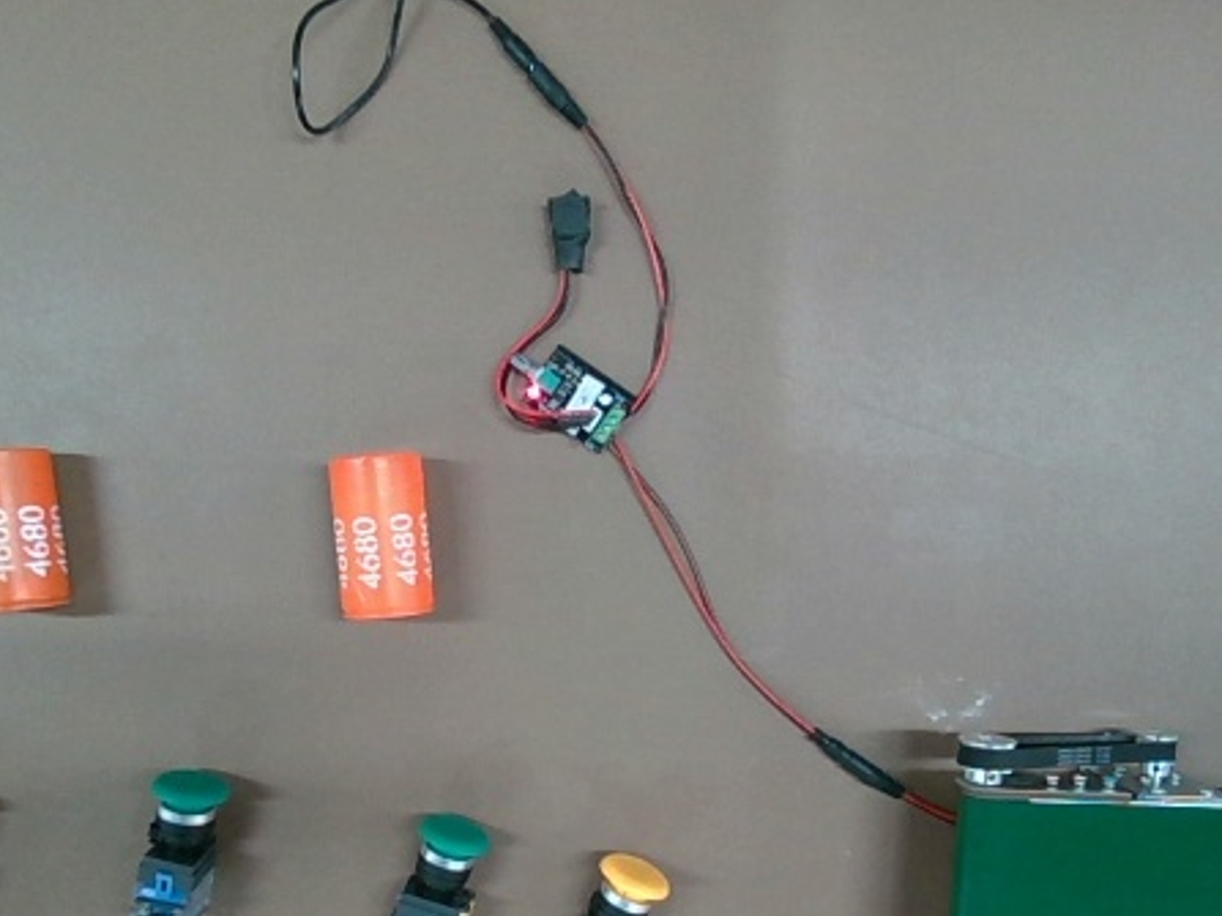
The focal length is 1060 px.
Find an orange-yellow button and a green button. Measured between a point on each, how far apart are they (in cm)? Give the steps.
Orange-yellow button: at (638, 881), depth ~ 55.1 cm
Green button: at (189, 791), depth ~ 54.3 cm
Difference in the image plane ~ 23.6 cm
Depth difference = 55.1 - 54.3 = 0.8 cm
Total distance = sqrt(difference in the image plane**2 + depth difference**2) = sqrt(23.6**2 + 0.8**2) = 23.6 cm
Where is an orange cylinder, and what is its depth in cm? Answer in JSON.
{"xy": [6, 485], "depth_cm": 51.6}
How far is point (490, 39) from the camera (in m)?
0.531
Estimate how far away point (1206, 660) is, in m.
0.576
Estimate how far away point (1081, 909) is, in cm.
51.9
